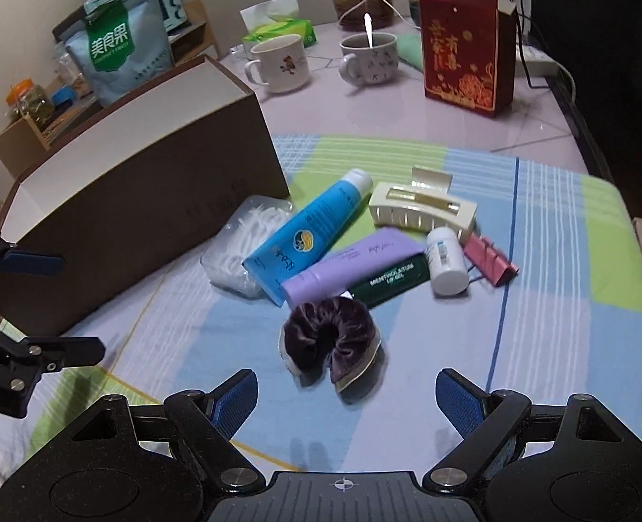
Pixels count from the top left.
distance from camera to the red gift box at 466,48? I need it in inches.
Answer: That's 13.3 inches.
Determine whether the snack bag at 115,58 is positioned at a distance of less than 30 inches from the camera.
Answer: Yes
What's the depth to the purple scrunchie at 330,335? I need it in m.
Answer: I'd estimate 0.219 metres.
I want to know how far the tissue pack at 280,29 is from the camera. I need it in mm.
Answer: It's 645 millimetres away.
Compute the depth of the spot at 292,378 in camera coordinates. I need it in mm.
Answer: It's roughly 238 millimetres from the lens.
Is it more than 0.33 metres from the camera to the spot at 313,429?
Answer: No
